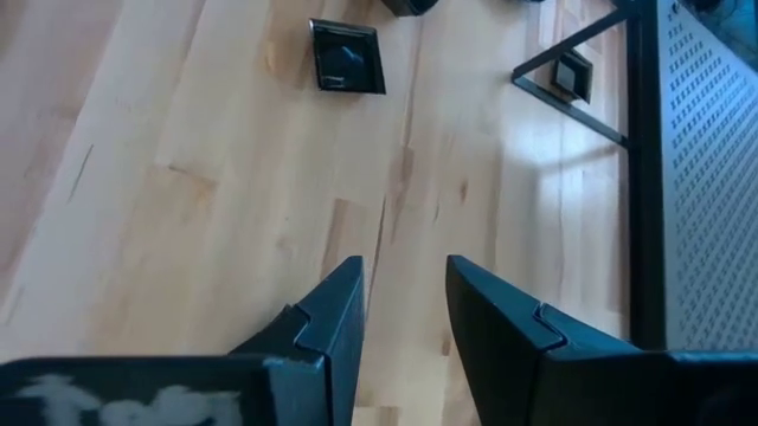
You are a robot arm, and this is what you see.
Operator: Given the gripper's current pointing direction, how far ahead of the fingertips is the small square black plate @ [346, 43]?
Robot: Something like 262 mm.
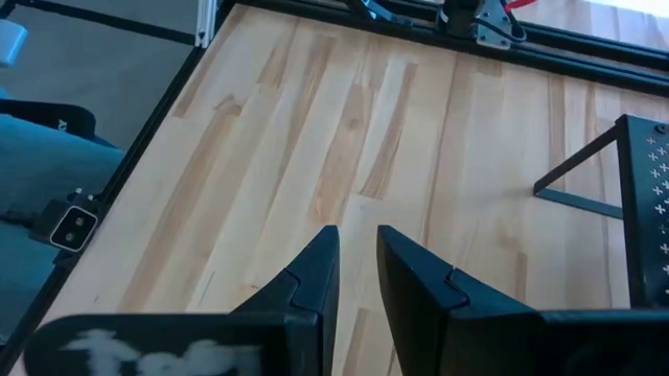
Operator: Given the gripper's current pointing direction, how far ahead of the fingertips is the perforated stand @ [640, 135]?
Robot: Something like 188 mm.
